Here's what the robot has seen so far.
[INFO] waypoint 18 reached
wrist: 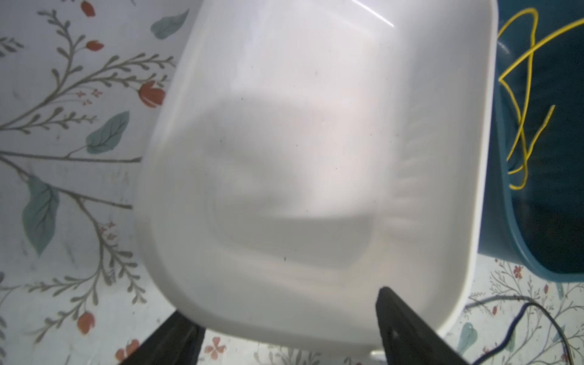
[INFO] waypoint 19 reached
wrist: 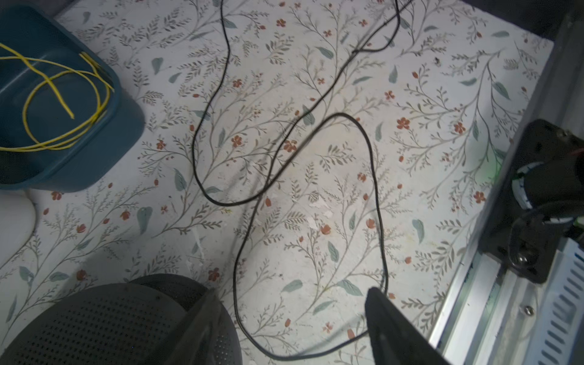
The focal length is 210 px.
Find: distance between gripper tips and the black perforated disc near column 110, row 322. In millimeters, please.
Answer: ~183 mm.
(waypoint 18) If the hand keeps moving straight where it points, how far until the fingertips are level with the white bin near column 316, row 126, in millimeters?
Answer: ~96 mm.
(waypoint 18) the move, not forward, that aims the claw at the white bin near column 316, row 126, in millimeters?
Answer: Right: 20 mm; up: 53 mm.
